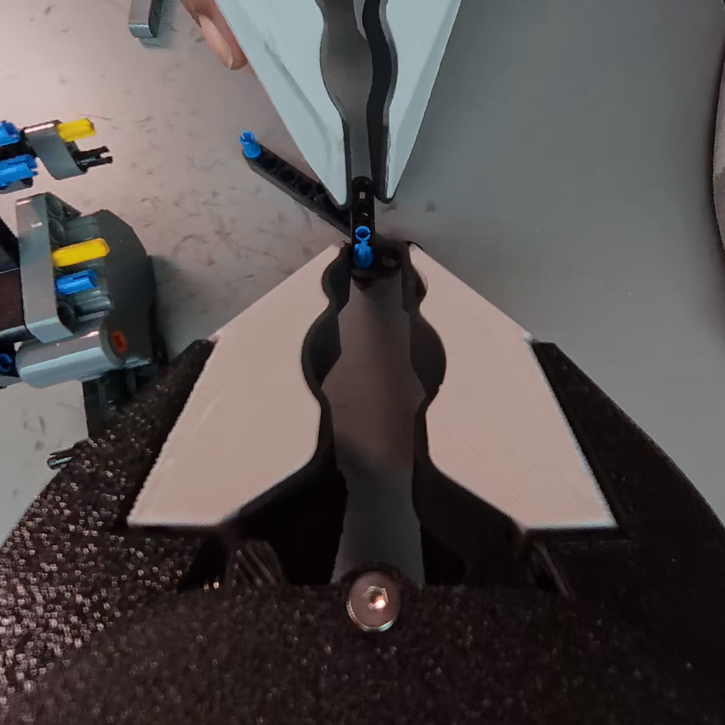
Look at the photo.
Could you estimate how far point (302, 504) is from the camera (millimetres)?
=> 73 mm
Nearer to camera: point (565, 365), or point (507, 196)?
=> point (565, 365)
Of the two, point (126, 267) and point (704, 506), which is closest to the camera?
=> point (704, 506)
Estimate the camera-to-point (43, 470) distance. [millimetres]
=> 156 mm
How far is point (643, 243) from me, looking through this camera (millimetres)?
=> 153 mm
